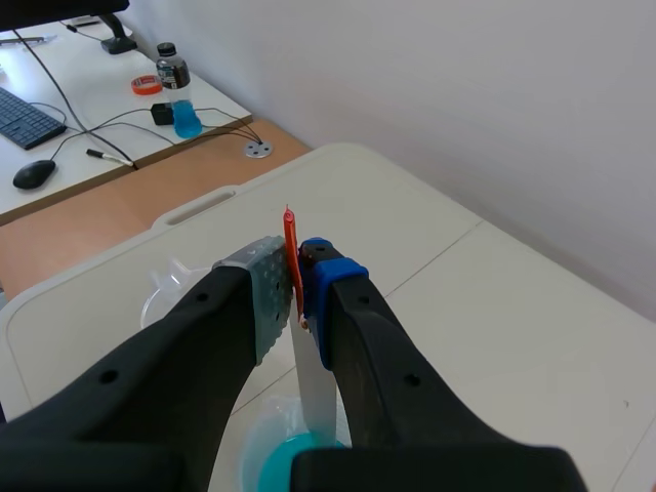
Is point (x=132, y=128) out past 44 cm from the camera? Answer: yes
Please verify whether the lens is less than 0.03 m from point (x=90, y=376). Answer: no
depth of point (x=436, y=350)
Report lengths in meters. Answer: 0.409 m
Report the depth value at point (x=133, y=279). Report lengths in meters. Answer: 0.458 m
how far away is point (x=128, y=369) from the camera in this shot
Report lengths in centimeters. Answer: 6.5 cm
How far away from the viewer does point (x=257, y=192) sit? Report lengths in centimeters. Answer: 56.6 cm
